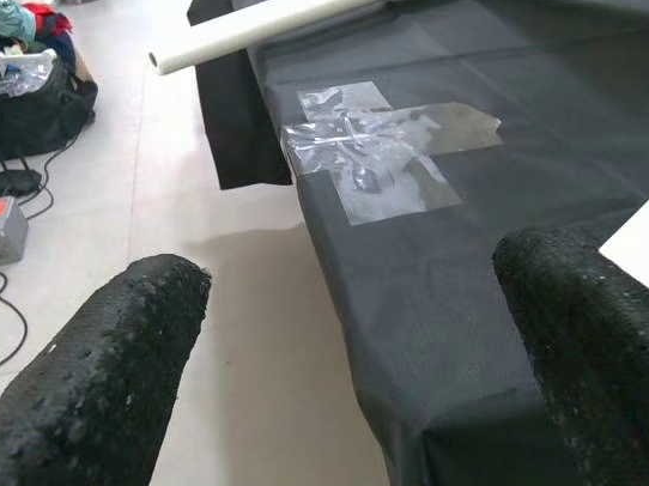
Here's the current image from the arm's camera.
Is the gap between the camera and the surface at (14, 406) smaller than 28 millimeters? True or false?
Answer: false
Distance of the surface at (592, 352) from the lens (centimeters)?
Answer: 7.2
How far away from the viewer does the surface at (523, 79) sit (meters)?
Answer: 0.335
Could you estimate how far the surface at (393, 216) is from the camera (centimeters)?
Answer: 23.2
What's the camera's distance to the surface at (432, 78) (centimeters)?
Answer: 34.6
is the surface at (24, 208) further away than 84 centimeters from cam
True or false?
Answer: true
